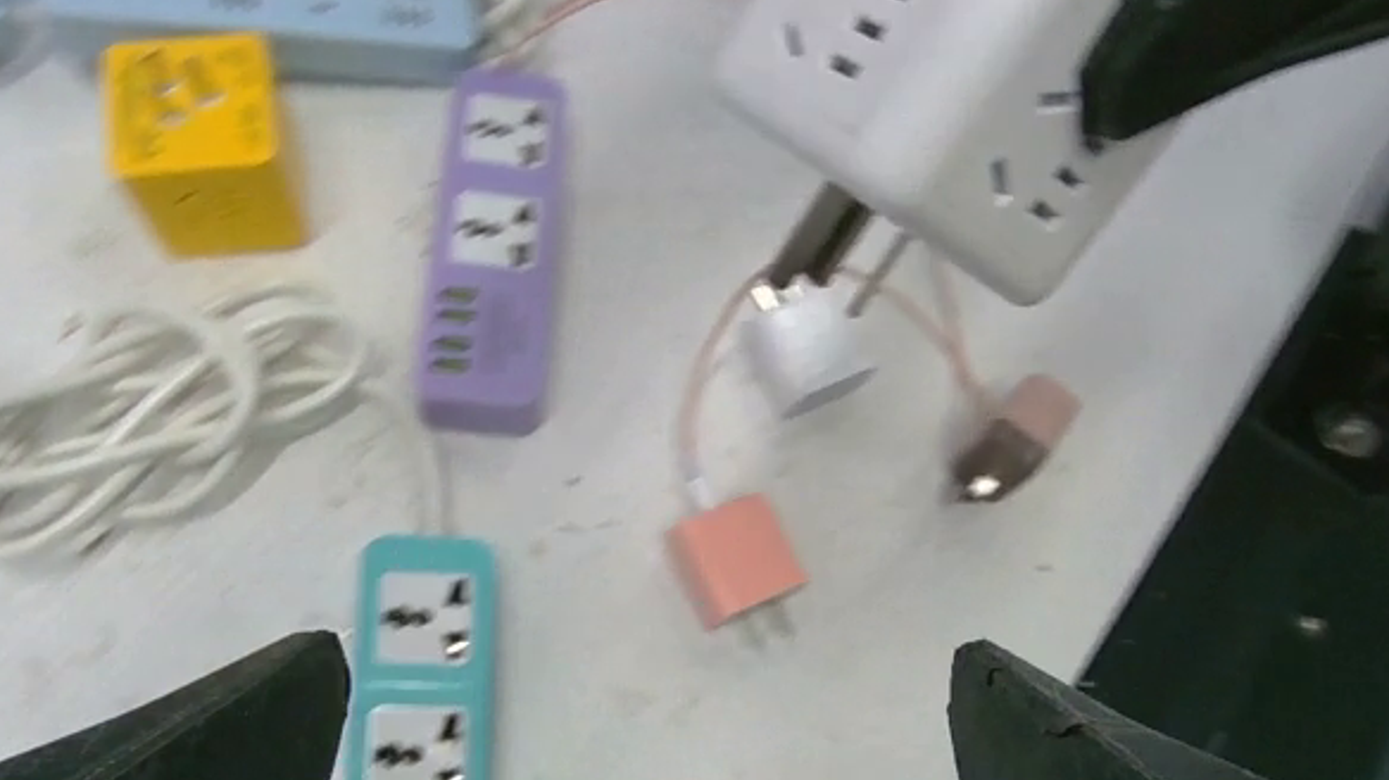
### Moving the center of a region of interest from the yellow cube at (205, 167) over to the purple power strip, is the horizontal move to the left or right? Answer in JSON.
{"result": "right"}

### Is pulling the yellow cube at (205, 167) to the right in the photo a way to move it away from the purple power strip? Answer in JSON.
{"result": "no"}

